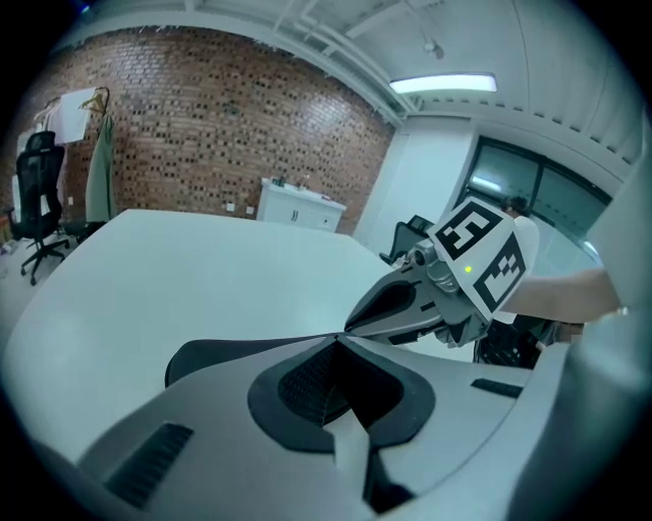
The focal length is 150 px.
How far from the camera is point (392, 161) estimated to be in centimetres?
222.3

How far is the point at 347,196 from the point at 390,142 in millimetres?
1278

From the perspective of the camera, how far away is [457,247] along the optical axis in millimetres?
116

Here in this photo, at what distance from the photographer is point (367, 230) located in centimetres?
265.4

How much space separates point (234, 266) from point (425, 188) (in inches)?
94.23

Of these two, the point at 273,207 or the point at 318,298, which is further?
the point at 273,207

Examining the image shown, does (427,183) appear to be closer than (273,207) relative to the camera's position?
No

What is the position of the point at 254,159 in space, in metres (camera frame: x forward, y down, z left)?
(1.486, -1.175, 0.898)

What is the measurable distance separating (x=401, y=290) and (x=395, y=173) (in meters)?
2.656

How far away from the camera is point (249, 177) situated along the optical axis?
1568 mm

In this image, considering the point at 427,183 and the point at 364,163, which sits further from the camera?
the point at 364,163

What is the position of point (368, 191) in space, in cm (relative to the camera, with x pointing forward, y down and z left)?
(257.1, -122.6, -64.1)

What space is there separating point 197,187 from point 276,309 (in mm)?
2006

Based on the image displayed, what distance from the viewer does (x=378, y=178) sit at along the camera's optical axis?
2456 mm

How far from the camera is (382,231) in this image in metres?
2.409

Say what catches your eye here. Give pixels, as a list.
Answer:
- case [209, 354]

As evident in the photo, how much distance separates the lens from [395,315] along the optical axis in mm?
146

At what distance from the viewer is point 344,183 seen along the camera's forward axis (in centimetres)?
226.4
